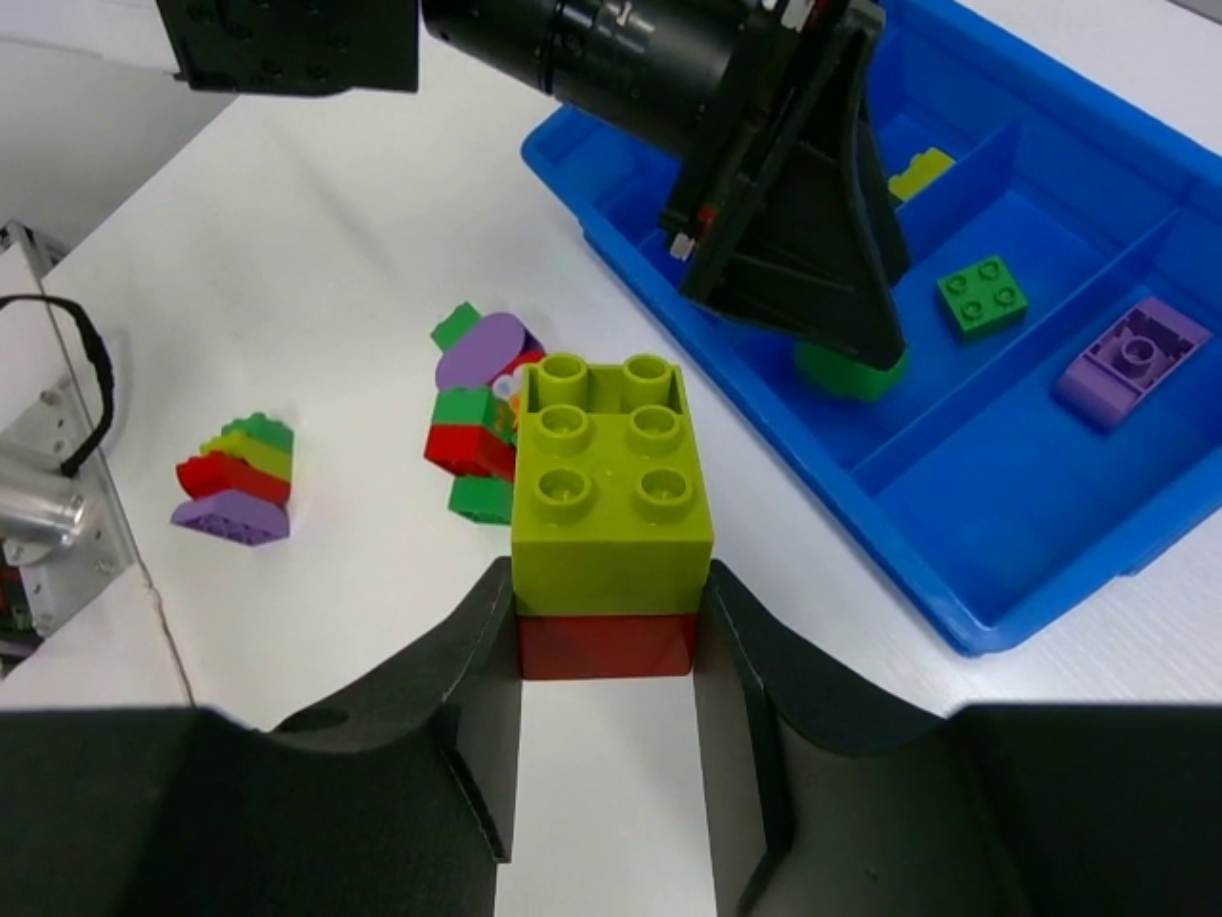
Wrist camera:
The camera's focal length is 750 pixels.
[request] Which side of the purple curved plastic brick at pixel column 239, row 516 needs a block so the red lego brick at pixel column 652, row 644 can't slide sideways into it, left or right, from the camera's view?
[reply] right
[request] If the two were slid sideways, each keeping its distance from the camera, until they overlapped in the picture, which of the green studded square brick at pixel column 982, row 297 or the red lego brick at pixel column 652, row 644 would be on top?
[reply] the red lego brick
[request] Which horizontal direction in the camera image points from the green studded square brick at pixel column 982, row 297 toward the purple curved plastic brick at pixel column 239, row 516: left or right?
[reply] left
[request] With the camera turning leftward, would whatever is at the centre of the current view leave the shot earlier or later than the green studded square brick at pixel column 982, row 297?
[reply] later
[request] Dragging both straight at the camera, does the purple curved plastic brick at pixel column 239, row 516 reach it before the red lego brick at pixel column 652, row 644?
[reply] no
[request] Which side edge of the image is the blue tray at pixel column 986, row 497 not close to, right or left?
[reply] left
